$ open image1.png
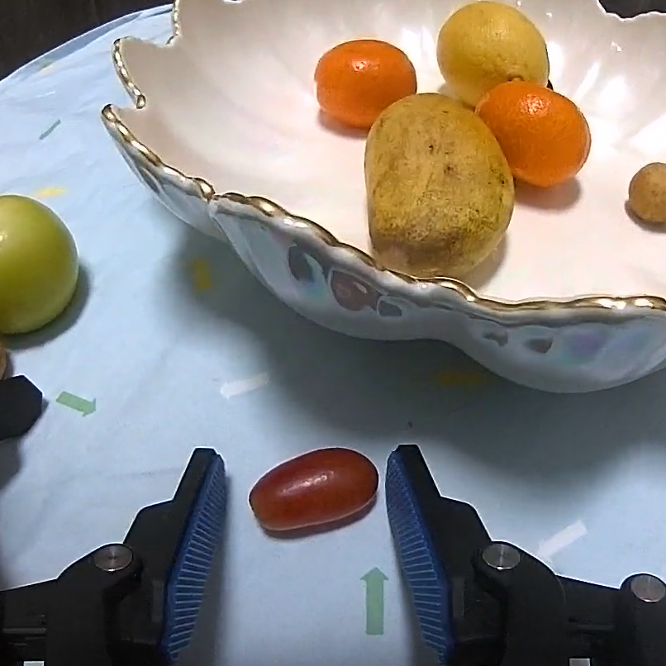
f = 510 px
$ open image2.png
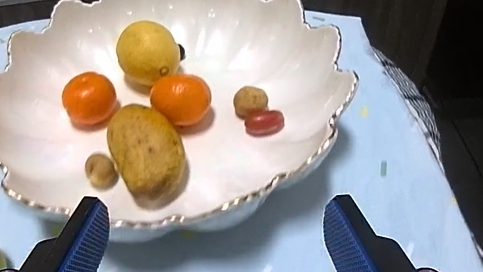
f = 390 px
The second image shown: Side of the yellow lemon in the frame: left.
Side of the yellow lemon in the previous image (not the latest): right.
